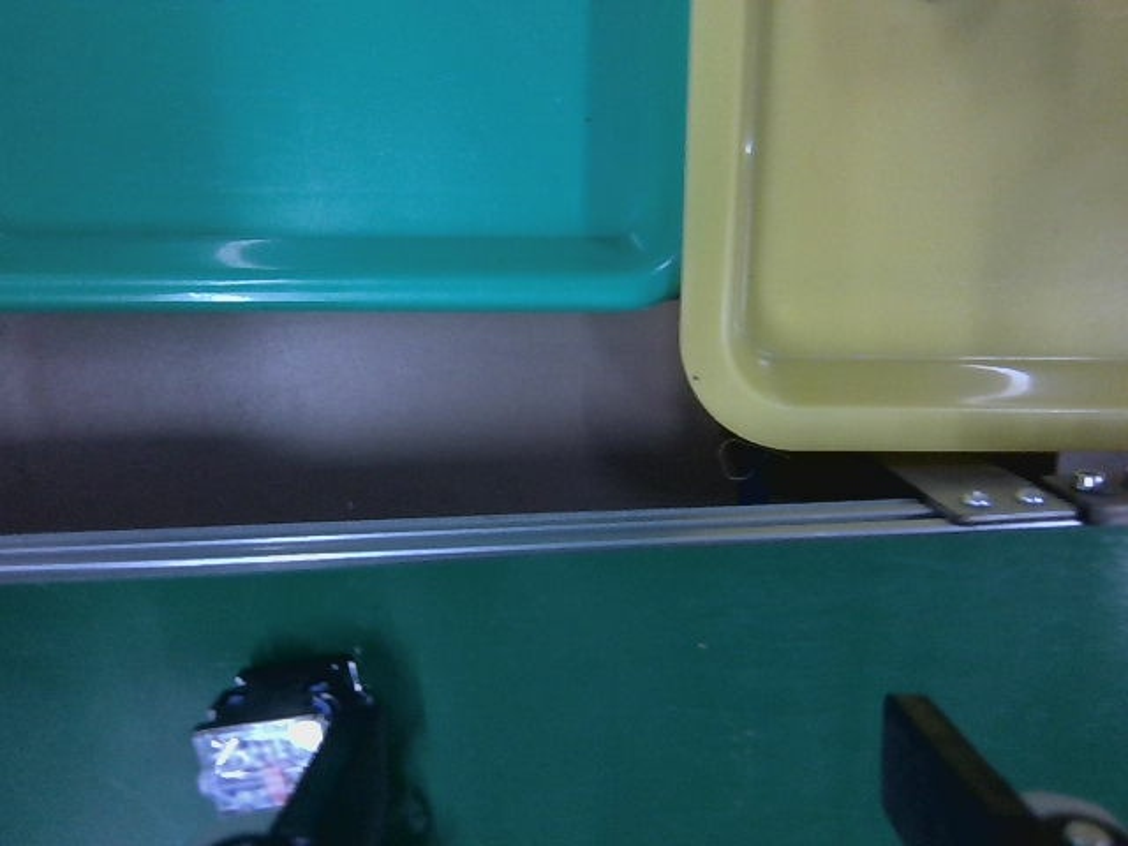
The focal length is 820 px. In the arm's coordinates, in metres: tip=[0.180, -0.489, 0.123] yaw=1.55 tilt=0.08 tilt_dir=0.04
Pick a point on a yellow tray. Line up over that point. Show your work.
Yellow tray: pixel (906, 274)
Going straight down, the gripper lands at: (610, 594)
Error right in the image ≈ 0.101 m
Error up in the image ≈ 0.082 m
Image right, in the arm's axes = (cos(yaw), sin(yaw)) = (cos(1.55), sin(1.55)) = (0.021, 1.000)
Image up, in the arm's axes = (-sin(yaw), cos(yaw)) = (-1.000, 0.021)
Move = error right × image right + error up × image up = 0.101 × (0.021, 1.000) + 0.082 × (-1.000, 0.021) = (-0.080, 0.103) m
Goal = tip + move = (0.180, -0.489) + (-0.080, 0.103) = (0.100, -0.386) m
Distance to move = √((-0.080)² + 0.103²) = 0.130 m
Lined up before the move (within 0.02 m)? 0.130 ≥ 0.02, so no
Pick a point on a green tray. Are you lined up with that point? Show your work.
Green tray: pixel (252, 154)
Going straight down, the gripper lands at: (610, 594)
Error right in the image ≈ -0.106 m
Error up in the image ≈ 0.124 m
Image right, in the arm's axes = (cos(yaw), sin(yaw)) = (cos(1.55), sin(1.55)) = (0.021, 1.000)
Image up, in the arm's axes = (-sin(yaw), cos(yaw)) = (-1.000, 0.021)
Move = error right × image right + error up × image up = -0.106 × (0.021, 1.000) + 0.124 × (-1.000, 0.021) = (-0.126, -0.103) m
Goal = tip + move = (0.180, -0.489) + (-0.126, -0.103) = (0.054, -0.592) m
Distance to move = √((-0.126)² + (-0.103)²) = 0.163 m
Lined up (within 0.02 m)? 0.163 ≥ 0.02, so no
